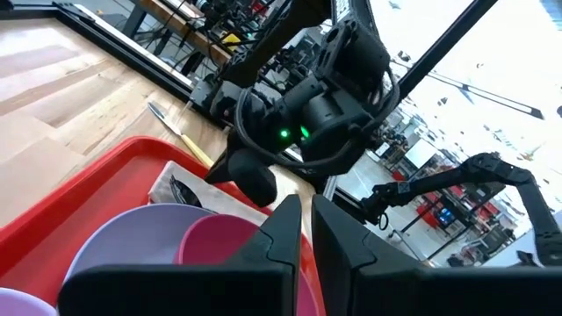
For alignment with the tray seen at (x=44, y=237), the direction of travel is left.
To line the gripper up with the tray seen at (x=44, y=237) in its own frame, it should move 21.9 centimetres to the left and 9.2 centimetres down.
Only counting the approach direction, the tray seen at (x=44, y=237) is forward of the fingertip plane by 11.1 centimetres.
